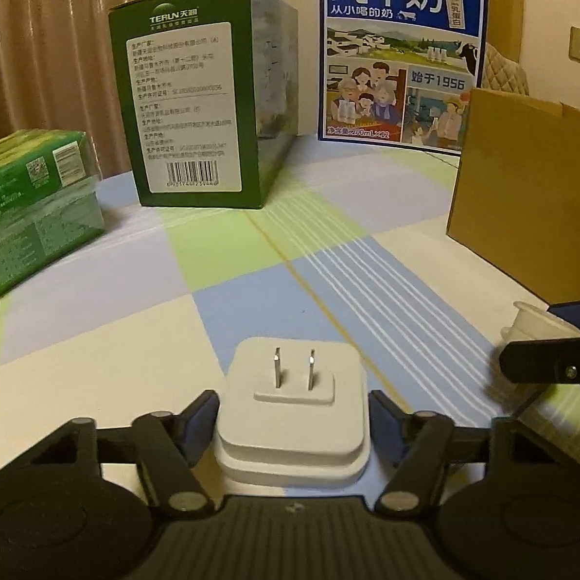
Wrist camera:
Question: With the white plug adapter as the reference, is the cardboard box at pixel x=570, y=205 to its left or right in the image?
Answer: right

Question: With an aperture of 0.03m, is the gripper too narrow for the white plug adapter?
Answer: Yes.

Question: Answer down or up: on screen, which way is the cardboard box at pixel x=570, y=205 from the white plug adapter?
Answer: up

